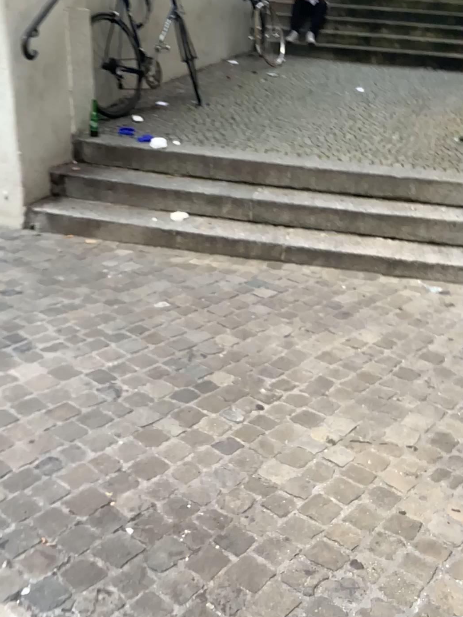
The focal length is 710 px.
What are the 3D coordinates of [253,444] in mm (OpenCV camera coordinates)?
(69, 419, 2191)

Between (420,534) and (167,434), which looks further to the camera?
(167,434)

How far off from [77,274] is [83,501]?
1696 mm

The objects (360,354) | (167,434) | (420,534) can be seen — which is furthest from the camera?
(360,354)

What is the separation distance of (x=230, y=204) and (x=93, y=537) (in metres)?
2.66

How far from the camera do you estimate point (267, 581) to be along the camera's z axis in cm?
166

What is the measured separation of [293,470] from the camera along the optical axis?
2.08m

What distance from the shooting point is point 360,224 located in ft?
13.0

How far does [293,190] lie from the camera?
4.14 metres

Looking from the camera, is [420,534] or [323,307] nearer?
[420,534]

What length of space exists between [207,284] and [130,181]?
3.92 feet

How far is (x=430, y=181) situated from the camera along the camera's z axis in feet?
13.1

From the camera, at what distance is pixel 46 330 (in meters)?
2.83

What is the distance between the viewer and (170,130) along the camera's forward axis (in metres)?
4.80

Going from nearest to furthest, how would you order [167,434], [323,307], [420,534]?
1. [420,534]
2. [167,434]
3. [323,307]

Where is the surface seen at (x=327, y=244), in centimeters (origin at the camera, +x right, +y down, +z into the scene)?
(51, -34, 377)

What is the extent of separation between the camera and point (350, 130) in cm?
498

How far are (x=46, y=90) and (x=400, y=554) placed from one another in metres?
3.37

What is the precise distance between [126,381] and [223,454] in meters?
0.53

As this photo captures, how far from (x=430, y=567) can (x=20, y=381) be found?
147 centimetres

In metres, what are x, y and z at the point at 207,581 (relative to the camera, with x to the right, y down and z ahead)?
(-0.06, 0.63, 1.65)

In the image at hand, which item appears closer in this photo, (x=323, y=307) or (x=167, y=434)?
(x=167, y=434)

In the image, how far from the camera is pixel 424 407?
244cm
